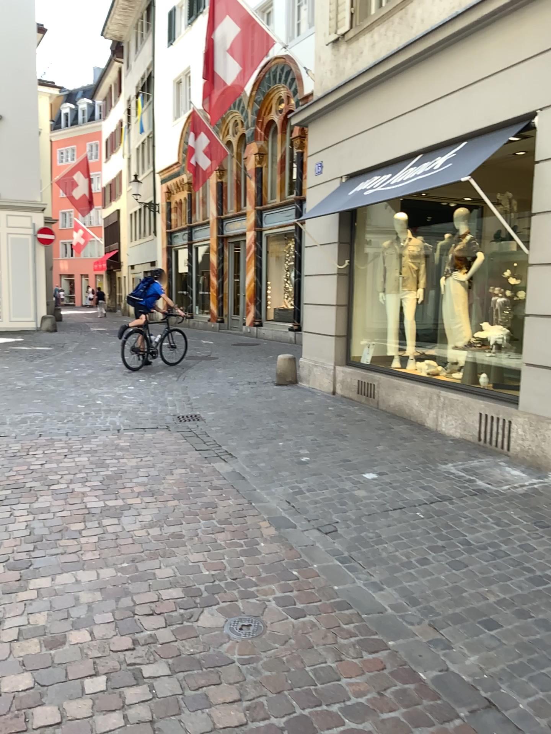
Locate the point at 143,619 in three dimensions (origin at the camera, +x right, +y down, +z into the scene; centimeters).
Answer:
(-58, 112, 269)

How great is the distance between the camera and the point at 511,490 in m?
4.41

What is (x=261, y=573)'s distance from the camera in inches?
126

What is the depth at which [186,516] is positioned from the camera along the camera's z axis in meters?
3.94

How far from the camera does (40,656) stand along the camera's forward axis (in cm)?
241

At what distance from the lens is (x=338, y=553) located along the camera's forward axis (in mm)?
3479

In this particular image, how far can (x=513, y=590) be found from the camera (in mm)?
3078

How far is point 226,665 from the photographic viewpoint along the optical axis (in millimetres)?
2396

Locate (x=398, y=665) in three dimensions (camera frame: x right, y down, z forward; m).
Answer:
(0.49, 1.21, 2.48)

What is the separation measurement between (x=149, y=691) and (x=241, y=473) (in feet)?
8.77

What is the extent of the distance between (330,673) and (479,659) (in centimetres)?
64

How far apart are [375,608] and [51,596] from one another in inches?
60.0

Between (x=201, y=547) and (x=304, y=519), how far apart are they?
784mm

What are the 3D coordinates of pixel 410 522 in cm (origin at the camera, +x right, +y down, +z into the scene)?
(85, 100, 392)

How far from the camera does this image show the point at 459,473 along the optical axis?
189 inches

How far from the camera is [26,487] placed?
4.35m
